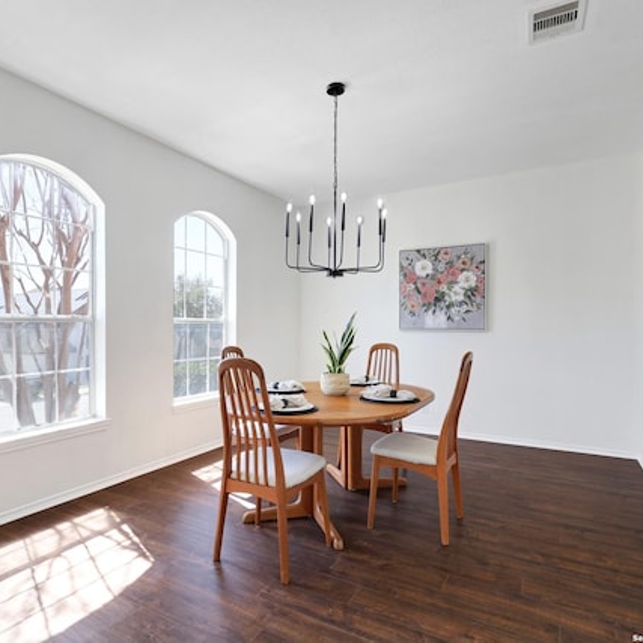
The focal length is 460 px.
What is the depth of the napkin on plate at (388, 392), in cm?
285.2
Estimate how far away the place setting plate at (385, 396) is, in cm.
274.8
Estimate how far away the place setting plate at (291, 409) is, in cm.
240.4
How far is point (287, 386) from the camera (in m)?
3.00
